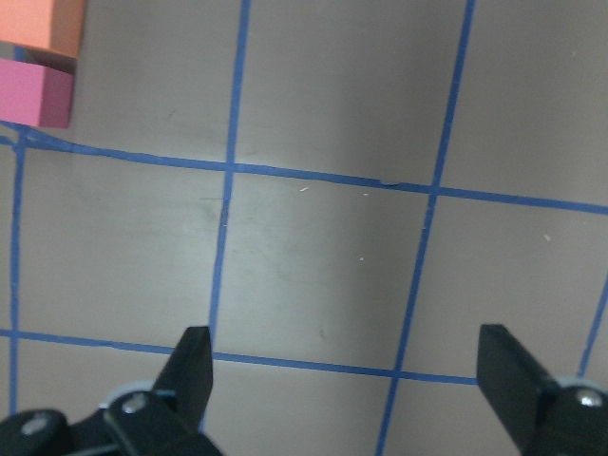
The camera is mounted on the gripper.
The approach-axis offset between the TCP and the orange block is 29.5 cm.
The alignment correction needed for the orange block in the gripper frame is 26.8 cm left and 17.1 cm up.
